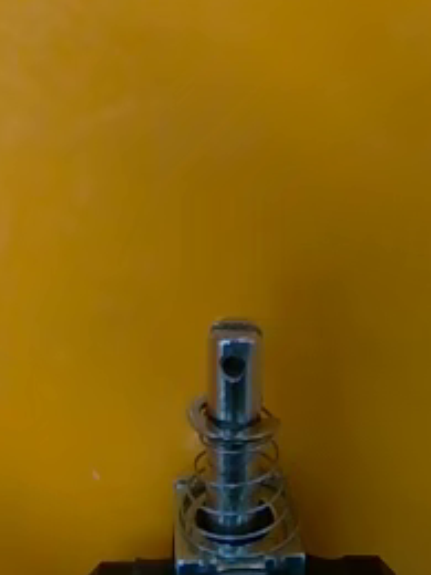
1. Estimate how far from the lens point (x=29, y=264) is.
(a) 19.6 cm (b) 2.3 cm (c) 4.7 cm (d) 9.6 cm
(d)
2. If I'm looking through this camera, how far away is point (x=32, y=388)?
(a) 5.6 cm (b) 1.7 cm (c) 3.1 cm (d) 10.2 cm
(d)
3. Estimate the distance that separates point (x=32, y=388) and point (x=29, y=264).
1.5 cm
